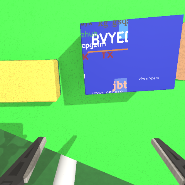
Say the depth of the sponge at (25, 80).
0.202m.

Is it the case that the spot at (39, 68) lies farther from the camera than the box at (131, 54)? Write 1 for yes and 0 for no.
1

Could you estimate how far the spot at (157, 101) is from the camera?
0.264m.

Quick check: how far is the sponge at (25, 80) from the box at (131, 54)?
0.168m.

Estimate the camera's range to the spot at (130, 30).
0.157m.

I need to know: is the spot at (65, 90) nearer the camera than the spot at (18, 87) is? Write 1 for yes and 0 for no.
0

Which one is farther, camera-wise: the spot at (130, 64) or the spot at (96, 150)?
The spot at (96, 150).

Not the pixel distance, the real one: how far is the spot at (39, 68) from the spot at (18, 87)?
0.050m.

